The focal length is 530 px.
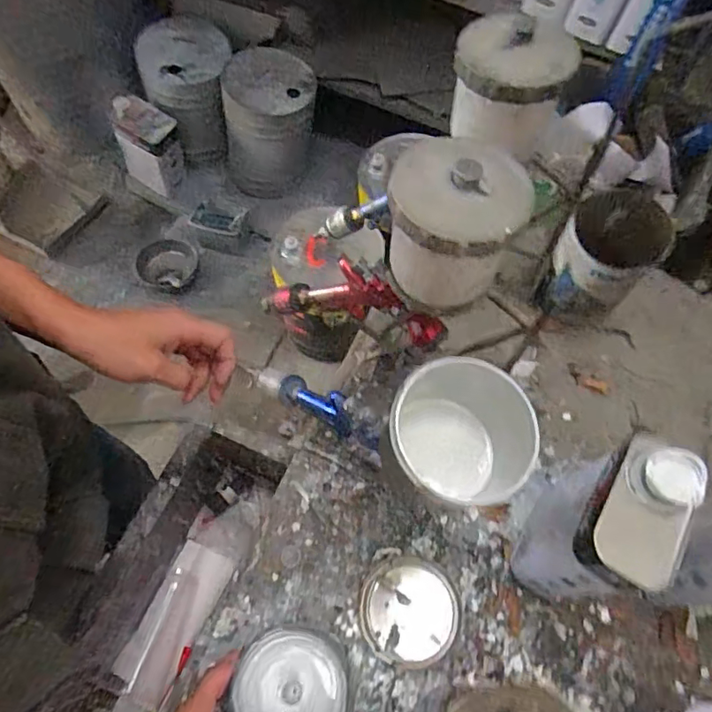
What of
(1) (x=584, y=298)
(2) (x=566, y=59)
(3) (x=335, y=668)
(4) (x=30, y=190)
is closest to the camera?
(2) (x=566, y=59)

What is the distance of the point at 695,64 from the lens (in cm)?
115.8

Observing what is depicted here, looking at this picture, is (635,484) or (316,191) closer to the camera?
(635,484)

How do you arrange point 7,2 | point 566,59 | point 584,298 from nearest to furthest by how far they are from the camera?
point 566,59 < point 584,298 < point 7,2

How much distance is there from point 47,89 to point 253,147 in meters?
0.612

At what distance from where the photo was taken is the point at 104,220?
68.15 inches

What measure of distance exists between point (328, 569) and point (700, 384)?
1.606 feet

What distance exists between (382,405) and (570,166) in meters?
0.314

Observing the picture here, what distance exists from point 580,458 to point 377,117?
1334 millimetres

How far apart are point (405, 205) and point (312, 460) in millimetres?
314

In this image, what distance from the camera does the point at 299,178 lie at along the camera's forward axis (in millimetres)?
1696

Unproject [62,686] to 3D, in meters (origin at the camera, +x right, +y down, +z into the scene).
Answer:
(-0.301, 0.339, 0.549)

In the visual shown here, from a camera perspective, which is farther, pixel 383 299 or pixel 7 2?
pixel 7 2

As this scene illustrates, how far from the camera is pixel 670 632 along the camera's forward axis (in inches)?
20.69

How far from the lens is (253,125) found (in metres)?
1.542

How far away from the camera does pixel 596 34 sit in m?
1.237

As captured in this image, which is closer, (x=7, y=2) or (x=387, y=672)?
(x=387, y=672)

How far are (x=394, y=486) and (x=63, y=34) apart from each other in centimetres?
161.1

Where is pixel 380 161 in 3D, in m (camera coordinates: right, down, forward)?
(0.063, -0.502, 1.379)

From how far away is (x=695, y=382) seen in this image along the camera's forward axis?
645 millimetres

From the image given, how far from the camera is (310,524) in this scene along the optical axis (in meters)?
0.554

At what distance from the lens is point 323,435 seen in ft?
1.951

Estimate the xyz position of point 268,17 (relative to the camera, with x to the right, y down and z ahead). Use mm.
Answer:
(-263, -1013, 1599)
